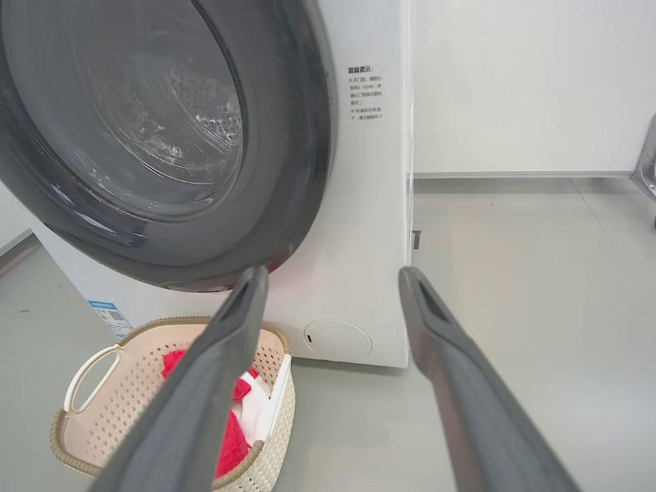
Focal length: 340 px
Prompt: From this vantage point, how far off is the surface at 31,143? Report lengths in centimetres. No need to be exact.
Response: 41 centimetres or so.

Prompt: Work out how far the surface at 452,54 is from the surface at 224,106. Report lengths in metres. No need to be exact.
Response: Roughly 0.64 metres in a straight line.

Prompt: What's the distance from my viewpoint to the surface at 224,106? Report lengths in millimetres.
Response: Roughly 363 millimetres from the viewpoint.

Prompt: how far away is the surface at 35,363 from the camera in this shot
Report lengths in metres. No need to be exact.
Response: I'd say 0.67 metres.

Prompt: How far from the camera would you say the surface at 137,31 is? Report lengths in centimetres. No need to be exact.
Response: Somewhere near 34 centimetres.

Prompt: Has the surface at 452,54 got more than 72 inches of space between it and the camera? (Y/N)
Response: N

